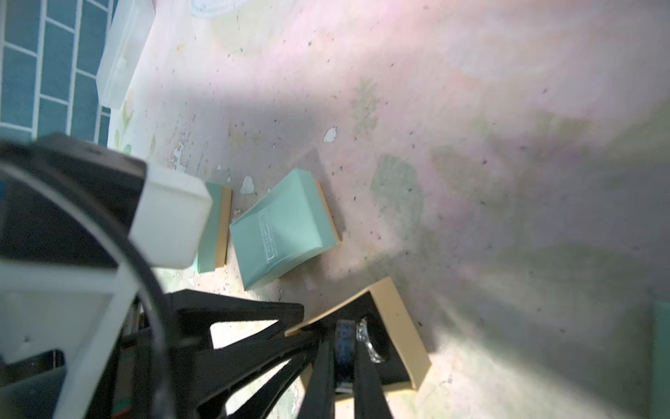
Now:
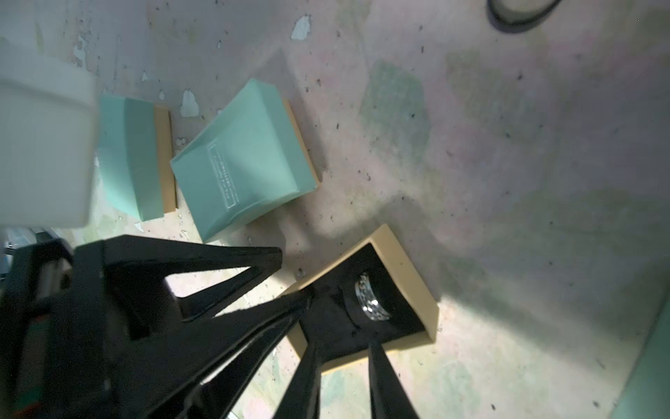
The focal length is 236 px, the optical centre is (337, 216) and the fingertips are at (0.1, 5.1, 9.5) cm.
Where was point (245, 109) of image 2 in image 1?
[288, 187]
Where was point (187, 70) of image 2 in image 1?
[249, 163]
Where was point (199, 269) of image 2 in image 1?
[237, 318]
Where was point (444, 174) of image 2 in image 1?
[438, 233]
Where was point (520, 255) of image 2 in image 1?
[510, 302]
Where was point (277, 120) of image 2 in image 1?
[309, 195]
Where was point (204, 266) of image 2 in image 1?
[241, 317]
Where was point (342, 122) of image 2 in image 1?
[358, 196]
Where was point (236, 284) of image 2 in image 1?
[265, 336]
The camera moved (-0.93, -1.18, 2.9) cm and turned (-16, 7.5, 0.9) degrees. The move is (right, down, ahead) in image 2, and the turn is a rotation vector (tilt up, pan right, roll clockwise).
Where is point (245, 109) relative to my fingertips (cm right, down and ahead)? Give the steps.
Match in image 1: (288, 187)
Lens distortion: small
Corrected for the turn = (288, 187) rotated by (16, -7.5, -0.9) degrees = (248, 114)
Disparity in y = 114 − 109 = 5 px, too small to triangulate
Depth by eye ≈ 11.0 cm
Right of the camera ≈ -4.3 cm
Down from the camera ≈ -4.7 cm
From the fingertips = (right, down, depth) − fingertips = (-4.3, -4.7, 11.0) − (0.1, 5.1, 9.5) = (-4.4, -9.8, 1.5) cm
Between the fingers? no
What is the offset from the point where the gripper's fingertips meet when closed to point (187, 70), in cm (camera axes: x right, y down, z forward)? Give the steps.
Match in image 1: (249, 163)
Lens distortion: small, but non-square pixels can throw off triangulation
Depth by eye ≈ 16.3 cm
Right of the camera ≈ -10.5 cm
Down from the camera ≈ -9.4 cm
From the fingertips = (right, down, depth) − fingertips = (-10.5, -9.4, 16.3) − (0.1, 5.1, 9.5) = (-10.6, -14.5, 6.8) cm
Between the fingers? no
